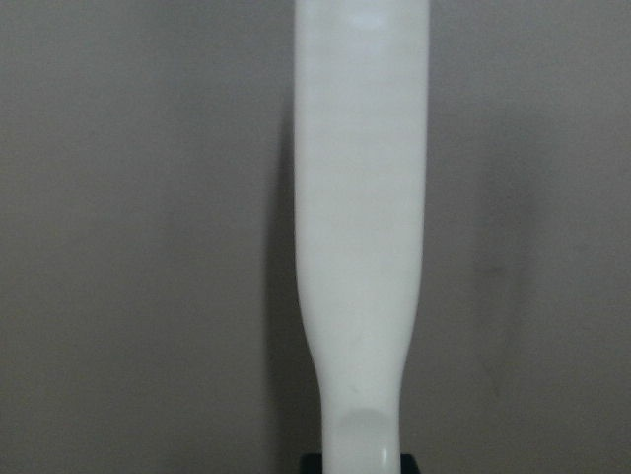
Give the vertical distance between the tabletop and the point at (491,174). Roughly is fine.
0 centimeters.
